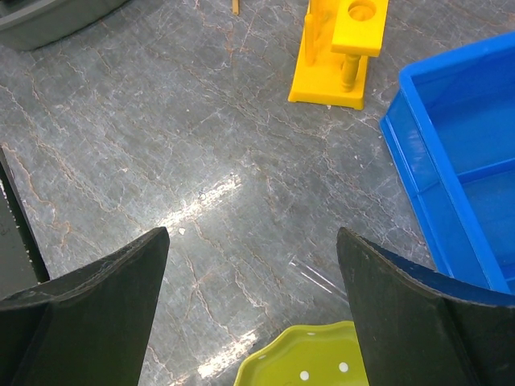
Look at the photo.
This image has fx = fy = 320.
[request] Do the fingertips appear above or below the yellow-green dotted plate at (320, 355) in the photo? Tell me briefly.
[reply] The fingertips appear above the yellow-green dotted plate at (320, 355) in the photo.
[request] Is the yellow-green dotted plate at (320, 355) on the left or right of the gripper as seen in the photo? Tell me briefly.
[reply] I'm going with right.
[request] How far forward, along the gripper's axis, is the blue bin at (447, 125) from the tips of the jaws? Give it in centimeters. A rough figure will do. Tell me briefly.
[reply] Looks like 17 centimetres.
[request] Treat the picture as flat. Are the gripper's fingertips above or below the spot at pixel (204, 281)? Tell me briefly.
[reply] In the picture, the gripper's fingertips are above the spot at pixel (204, 281).
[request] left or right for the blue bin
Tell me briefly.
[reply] Right.
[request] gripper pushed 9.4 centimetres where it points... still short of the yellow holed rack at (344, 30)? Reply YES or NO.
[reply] YES
